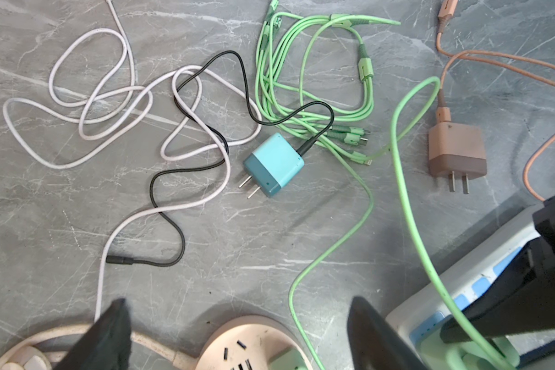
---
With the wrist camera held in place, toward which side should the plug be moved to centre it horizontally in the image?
Left
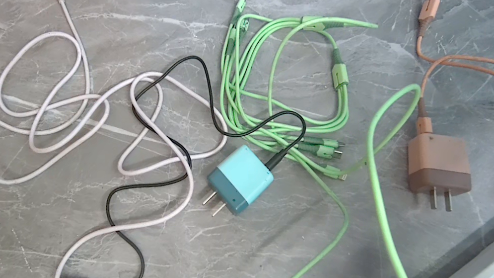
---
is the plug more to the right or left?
Right
